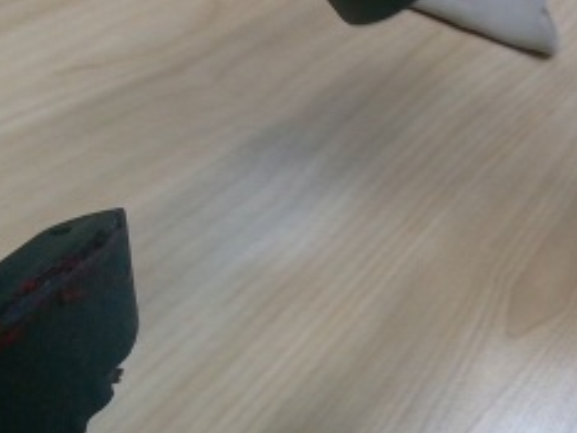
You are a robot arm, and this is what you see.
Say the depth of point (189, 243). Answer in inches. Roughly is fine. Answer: Roughly 8 inches.
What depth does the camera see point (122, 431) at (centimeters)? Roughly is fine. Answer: Roughly 17 centimeters.
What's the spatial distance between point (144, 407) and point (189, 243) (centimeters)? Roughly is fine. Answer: Roughly 6 centimeters.
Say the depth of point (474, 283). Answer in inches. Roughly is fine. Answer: Roughly 9 inches.
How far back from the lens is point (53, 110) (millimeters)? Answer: Roughly 243 millimeters.
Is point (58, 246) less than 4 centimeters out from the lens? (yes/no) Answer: No.
